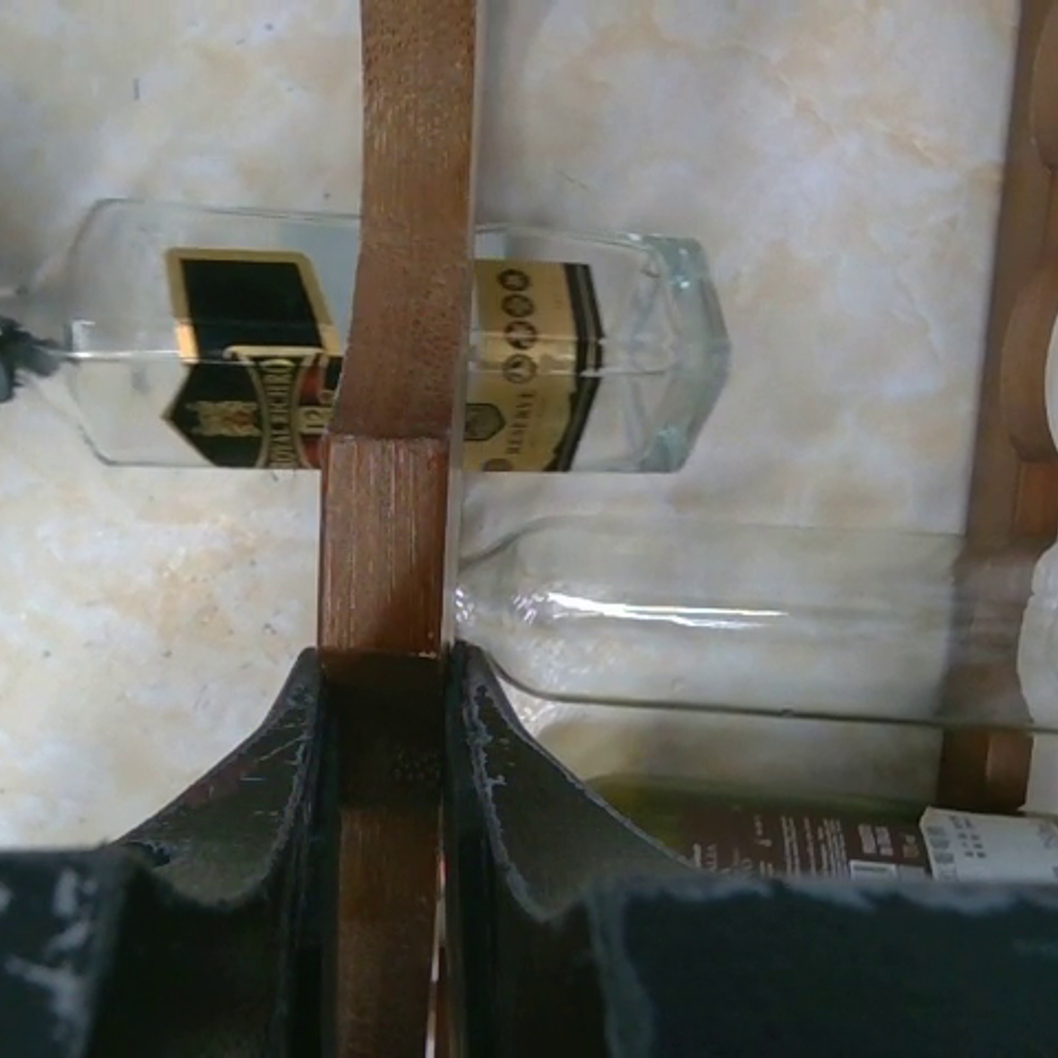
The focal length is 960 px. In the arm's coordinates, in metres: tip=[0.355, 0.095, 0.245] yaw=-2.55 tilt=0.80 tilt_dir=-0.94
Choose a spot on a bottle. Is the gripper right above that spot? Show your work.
Bottle: at (177, 325)
Where the gripper would land: (432, 549)
Error right in the picture ≈ -0.069 m
Error up in the picture ≈ 0.071 m
Picture right, in the arm's axes = (cos(yaw), sin(yaw)) = (cos(-2.55), sin(-2.55)) = (-0.830, -0.558)
Picture up, in the arm's axes = (-sin(yaw), cos(yaw)) = (0.558, -0.830)
Move = error right × picture right + error up × picture up = -0.069 × (-0.830, -0.558) + 0.071 × (0.558, -0.830) = (0.097, -0.020) m
New position = tip + move = (0.355, 0.095) + (0.097, -0.020) = (0.452, 0.075) m
Distance to move = √(0.097² + (-0.020)²) = 0.099 m
Lined up (within 0.02 m)? 0.099 ≥ 0.02, so no
